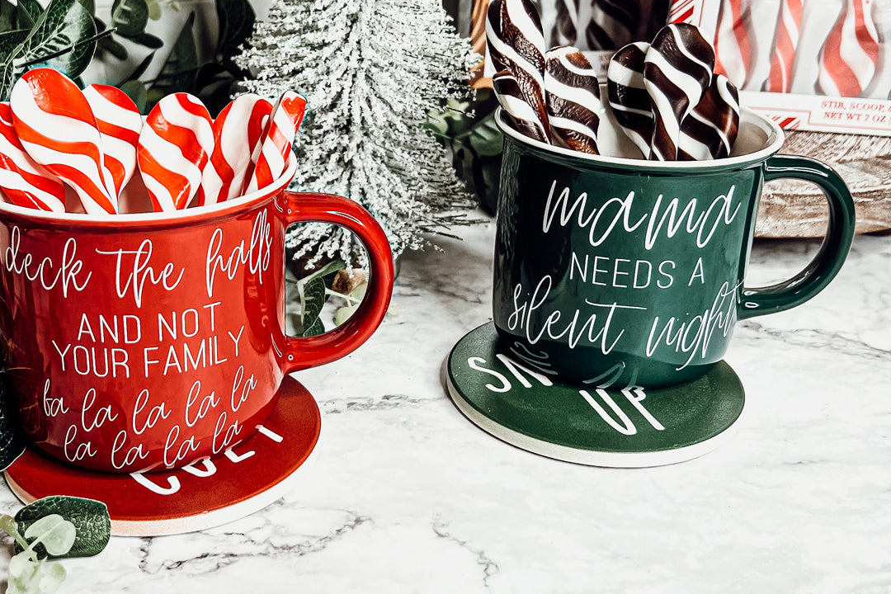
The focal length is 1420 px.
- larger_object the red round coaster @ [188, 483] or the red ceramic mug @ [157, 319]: red ceramic mug
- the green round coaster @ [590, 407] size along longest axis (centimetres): 10
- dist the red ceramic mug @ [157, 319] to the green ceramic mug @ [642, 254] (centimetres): 16
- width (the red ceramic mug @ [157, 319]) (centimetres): 8
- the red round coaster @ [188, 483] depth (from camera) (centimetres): 46
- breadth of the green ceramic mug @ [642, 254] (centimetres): 9
